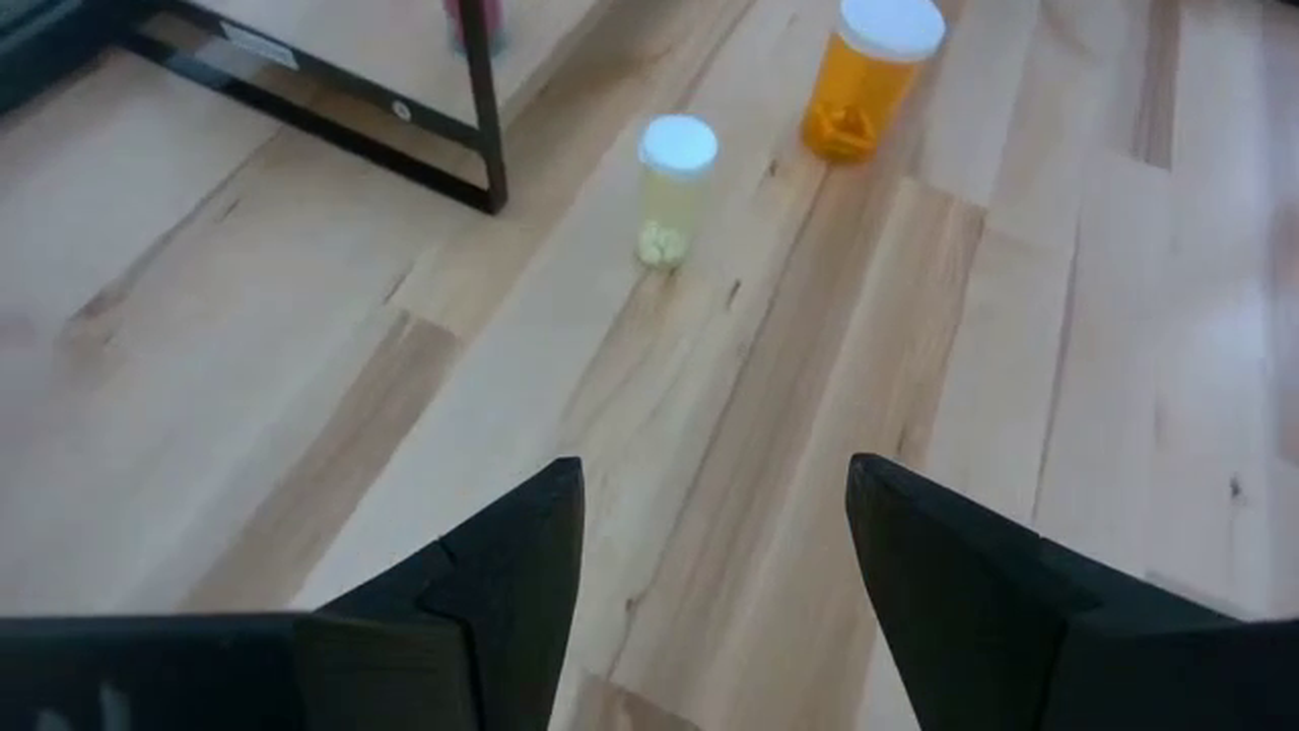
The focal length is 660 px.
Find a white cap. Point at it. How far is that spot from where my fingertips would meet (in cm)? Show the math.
Where the fingertips would meet: at (716, 488), depth: about 11.0 cm
White cap: at (890, 29), depth: about 26.6 cm
Ahead = object depth - fingertip depth = 26.6 - 11.0 = 15.6 cm
Right of the fingertips: about 8.5 cm
Down from the fingertips: about -15.9 cm
Straight-line distance = sqrt(ahead^2 + right^2 + down^2) = sqrt(15.6^2 + 8.5^2 + (-15.9)^2) = 23.8 cm
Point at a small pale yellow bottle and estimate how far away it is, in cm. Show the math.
Position in the image: (678, 141)
Edge pixels: (643, 191), (708, 192)
Apparent span = sqrt((708 - 643)^2 + (192 - 191)^2) = 65 px
True span: about 2.4 cm
Depth = focal length * true span / apparent span = 660 * 2.4 / 65 = 24.4 cm
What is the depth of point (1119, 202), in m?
0.33
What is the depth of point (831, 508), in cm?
23.7
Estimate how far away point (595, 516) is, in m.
0.23
